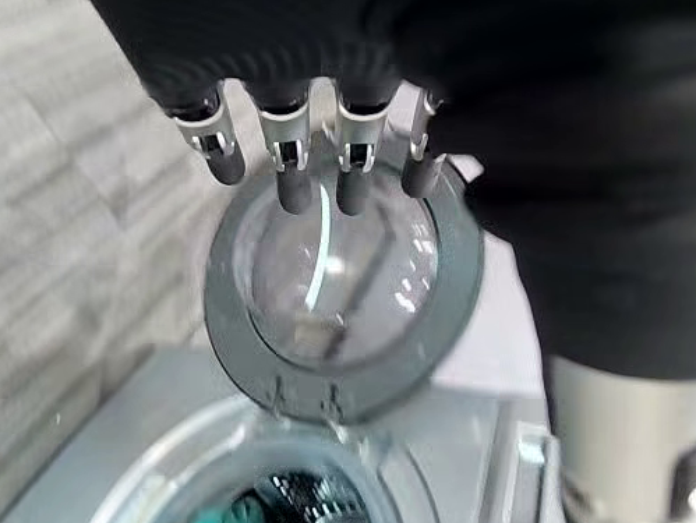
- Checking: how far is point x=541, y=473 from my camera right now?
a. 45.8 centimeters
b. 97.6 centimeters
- a. 45.8 centimeters
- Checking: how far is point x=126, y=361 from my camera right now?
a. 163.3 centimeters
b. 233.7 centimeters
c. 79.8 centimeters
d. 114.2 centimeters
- c. 79.8 centimeters
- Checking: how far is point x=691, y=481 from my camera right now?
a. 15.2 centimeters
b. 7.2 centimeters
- b. 7.2 centimeters
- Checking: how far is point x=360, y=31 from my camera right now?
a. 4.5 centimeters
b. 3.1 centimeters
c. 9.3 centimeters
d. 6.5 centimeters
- d. 6.5 centimeters
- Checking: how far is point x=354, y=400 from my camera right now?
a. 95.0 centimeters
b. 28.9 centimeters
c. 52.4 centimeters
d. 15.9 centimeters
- c. 52.4 centimeters
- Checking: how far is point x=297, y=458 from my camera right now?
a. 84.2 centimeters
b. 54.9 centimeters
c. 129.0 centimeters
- b. 54.9 centimeters
